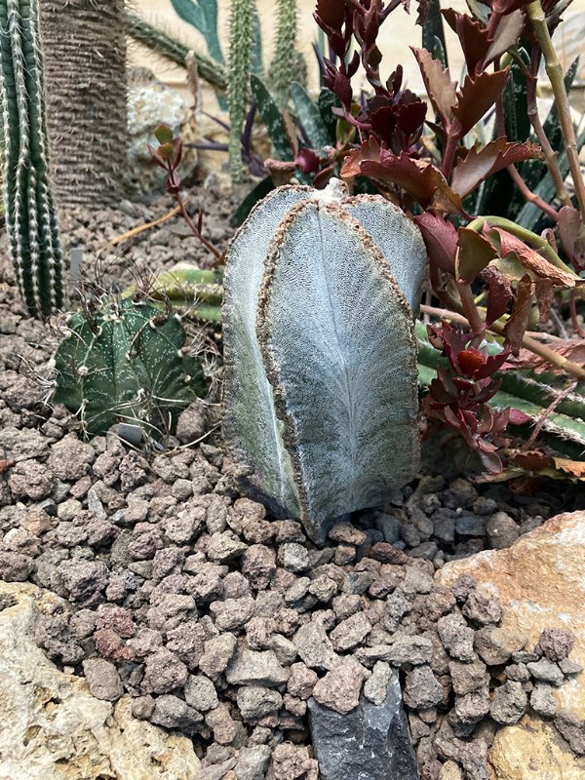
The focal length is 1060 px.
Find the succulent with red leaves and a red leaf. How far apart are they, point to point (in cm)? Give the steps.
Succulent with red leaves: pixel (469, 392), depth ~ 74.8 cm
Red leaf: pixel (404, 176), depth ~ 68.7 cm
Difference in the image plane ~ 14.9 cm
Depth difference = 74.8 - 68.7 = 6.1 cm
Total distance = sqrt(difference in the image plane**2 + depth difference**2) = sqrt(14.9**2 + 6.1**2) = 16.1 cm
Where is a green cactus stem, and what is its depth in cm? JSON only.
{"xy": [323, 352], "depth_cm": 69.4}
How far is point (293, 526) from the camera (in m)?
0.762
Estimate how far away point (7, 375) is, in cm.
92.6
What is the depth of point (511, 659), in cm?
70.6
